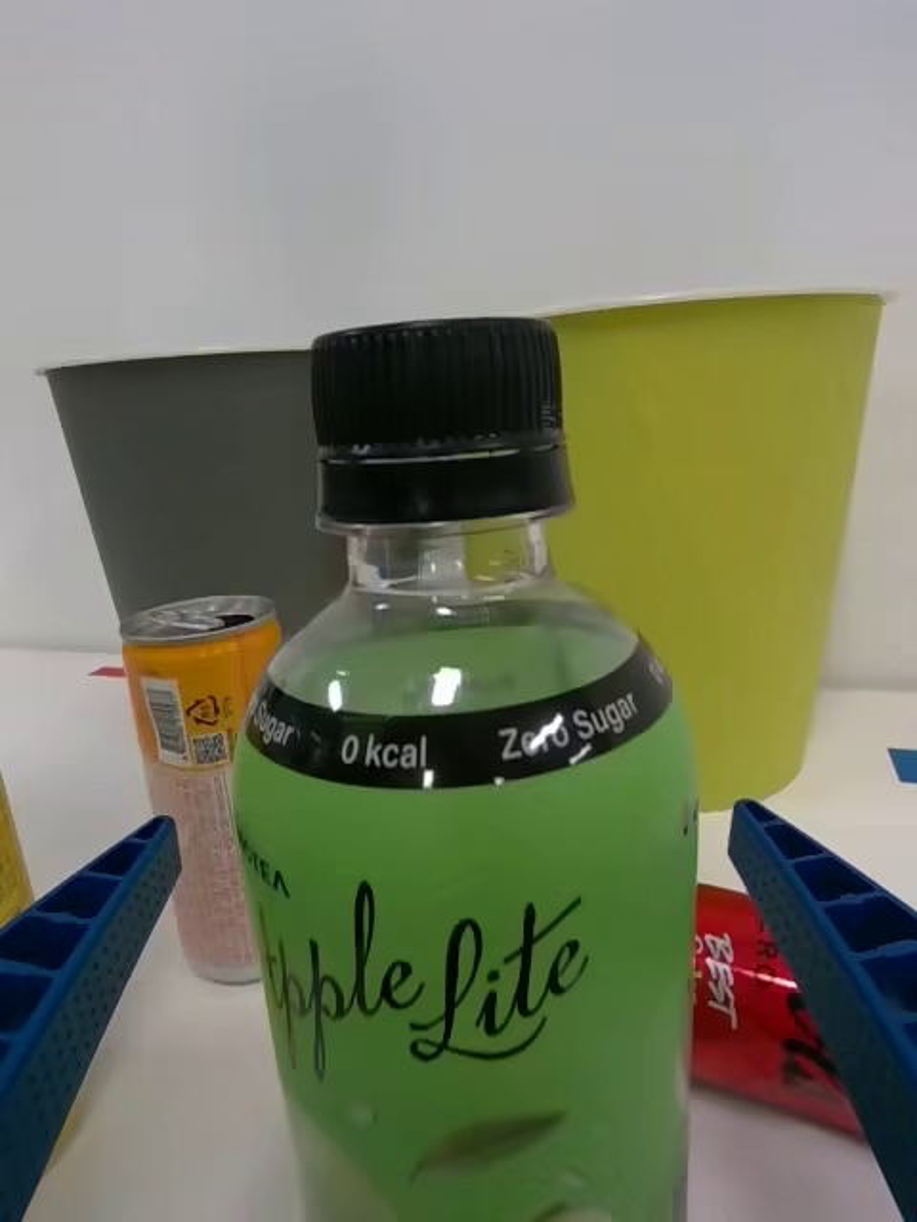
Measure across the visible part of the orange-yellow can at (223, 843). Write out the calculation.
True size ≈ 13.9 cm
Edge pixels: (196, 600), (239, 982)
Size in pixels = √((239 - 196)² + (982 - 600)²) = 384 px
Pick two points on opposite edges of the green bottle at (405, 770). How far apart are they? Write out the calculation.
True size ≈ 5.6 cm
Edge pixels: (235, 770), (694, 770)
Size in pixels = 694 - 235 = 459 px
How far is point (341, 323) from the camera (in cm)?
51.6
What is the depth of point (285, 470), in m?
0.394
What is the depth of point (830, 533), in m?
0.341
